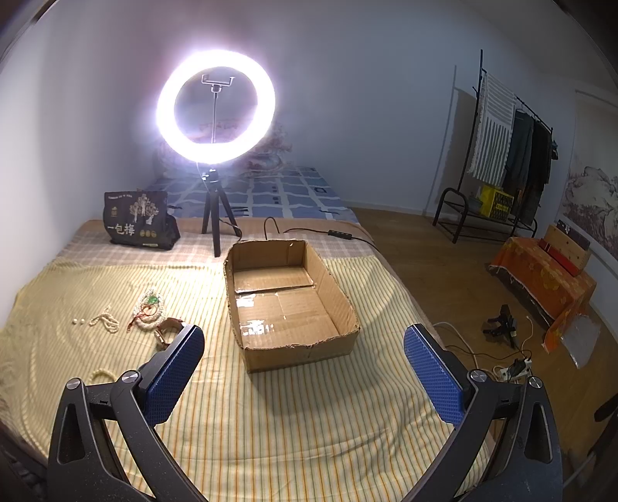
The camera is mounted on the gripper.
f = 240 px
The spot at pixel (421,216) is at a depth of 80 inches.
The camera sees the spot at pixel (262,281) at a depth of 18 inches.
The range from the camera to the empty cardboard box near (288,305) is 16 inches.
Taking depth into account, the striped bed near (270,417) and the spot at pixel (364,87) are 77 inches apart.
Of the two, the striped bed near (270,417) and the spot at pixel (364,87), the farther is the spot at pixel (364,87).
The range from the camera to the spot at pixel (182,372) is 3 inches.
